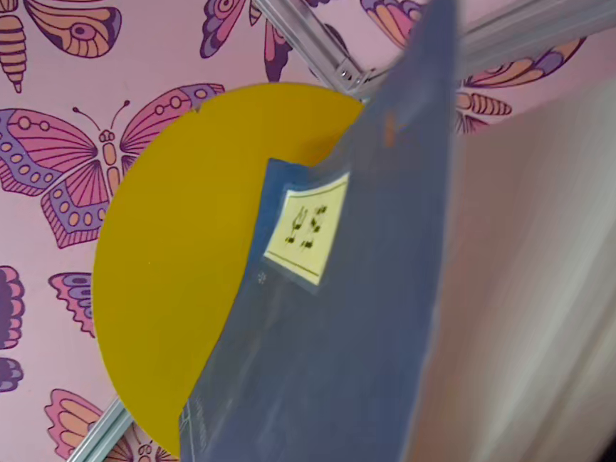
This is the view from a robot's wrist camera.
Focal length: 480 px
Guess how far the surface at (58, 319) is from the lens. (Unit: meters) Roughly is fine. Leave out the unit. 0.55
How far does the camera sit from the surface at (48, 166) (meters)? Roughly is fine. Leave out the unit. 0.55
Depth order question: does the surface at (117, 46) come after the surface at (154, 295) going away from the camera? Answer yes or no. yes
Determine whether the surface at (216, 106) is positioned at a distance of less than 0.5 meters from the camera. Answer yes or no. yes
Camera distance of the surface at (14, 335) (meters)? Roughly is fine. Leave out the unit. 0.54
